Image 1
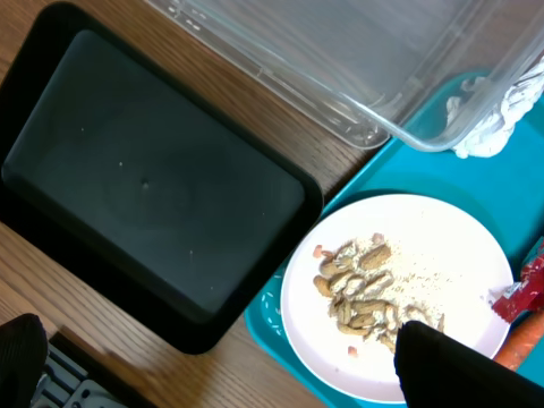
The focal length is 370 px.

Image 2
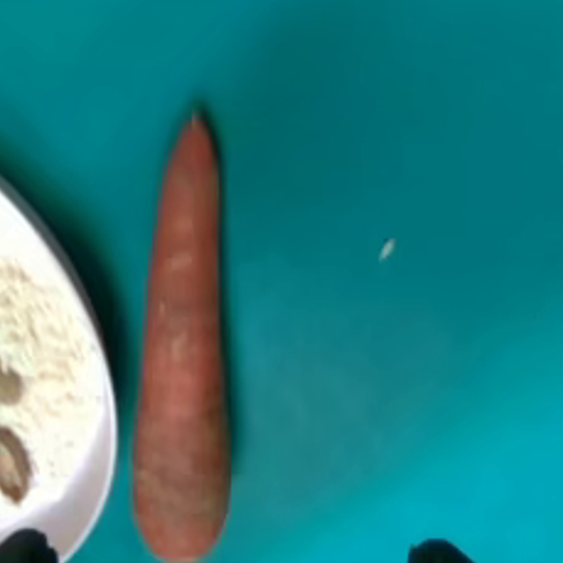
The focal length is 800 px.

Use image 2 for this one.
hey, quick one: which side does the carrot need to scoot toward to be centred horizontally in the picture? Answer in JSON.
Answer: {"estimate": "right"}
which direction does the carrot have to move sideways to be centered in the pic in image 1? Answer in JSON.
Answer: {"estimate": "left"}
